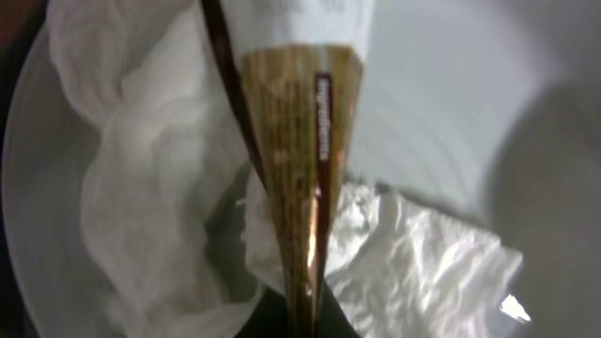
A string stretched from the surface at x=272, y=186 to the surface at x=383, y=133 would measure 39 mm.
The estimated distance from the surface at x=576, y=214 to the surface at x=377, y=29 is 75 mm.
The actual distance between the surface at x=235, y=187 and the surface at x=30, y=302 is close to 78 mm.
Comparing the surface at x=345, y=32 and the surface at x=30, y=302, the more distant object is the surface at x=30, y=302.
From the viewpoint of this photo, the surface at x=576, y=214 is 84 mm away.
